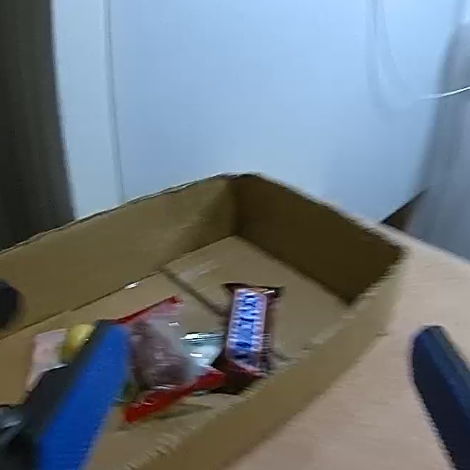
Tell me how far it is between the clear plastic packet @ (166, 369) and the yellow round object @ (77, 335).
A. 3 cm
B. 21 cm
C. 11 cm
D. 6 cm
D
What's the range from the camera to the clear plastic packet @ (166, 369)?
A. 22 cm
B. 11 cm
A
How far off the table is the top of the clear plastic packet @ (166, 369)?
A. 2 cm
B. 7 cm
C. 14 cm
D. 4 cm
D
